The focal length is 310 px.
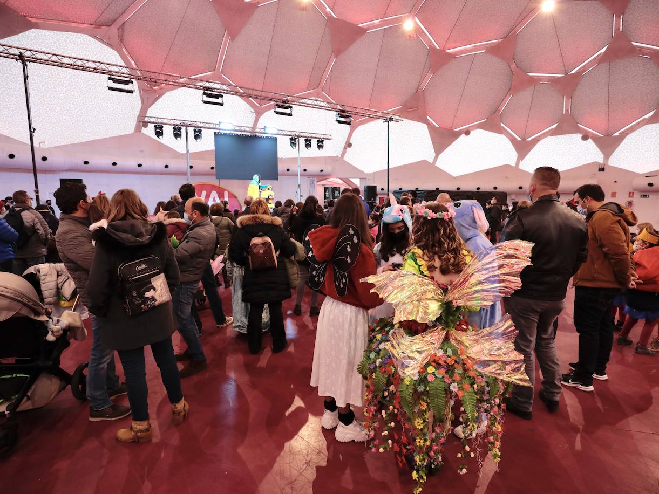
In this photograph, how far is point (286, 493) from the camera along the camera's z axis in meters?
1.83

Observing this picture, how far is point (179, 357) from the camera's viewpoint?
337 centimetres

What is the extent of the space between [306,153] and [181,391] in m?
17.3

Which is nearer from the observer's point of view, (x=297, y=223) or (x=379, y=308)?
(x=379, y=308)

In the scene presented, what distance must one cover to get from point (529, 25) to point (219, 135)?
47.4 ft

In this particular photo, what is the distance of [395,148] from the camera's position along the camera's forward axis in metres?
18.9

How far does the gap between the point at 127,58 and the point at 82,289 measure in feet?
45.9

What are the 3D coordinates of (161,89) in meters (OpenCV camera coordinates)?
(-7.47, -6.99, 13.73)

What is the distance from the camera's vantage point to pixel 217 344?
3783 millimetres

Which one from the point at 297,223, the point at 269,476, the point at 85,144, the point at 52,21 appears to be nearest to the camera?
the point at 269,476

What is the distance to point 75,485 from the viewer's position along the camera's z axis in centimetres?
188

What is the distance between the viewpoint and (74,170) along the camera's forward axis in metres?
11.7

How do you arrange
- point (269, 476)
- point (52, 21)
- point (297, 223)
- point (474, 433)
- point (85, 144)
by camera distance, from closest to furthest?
point (474, 433), point (269, 476), point (297, 223), point (52, 21), point (85, 144)

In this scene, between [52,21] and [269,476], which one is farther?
[52,21]

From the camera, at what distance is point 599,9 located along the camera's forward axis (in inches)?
504

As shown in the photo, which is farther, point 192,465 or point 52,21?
point 52,21

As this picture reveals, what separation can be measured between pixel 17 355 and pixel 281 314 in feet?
7.03

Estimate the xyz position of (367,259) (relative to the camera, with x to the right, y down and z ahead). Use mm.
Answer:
(242, 77, 1998)

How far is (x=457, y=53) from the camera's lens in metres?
14.7

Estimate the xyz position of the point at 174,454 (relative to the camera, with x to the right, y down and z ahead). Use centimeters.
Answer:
(-106, 142, 212)

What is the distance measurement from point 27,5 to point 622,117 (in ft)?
80.2

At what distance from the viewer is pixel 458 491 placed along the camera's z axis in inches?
72.8

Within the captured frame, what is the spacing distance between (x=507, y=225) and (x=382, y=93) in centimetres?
1558
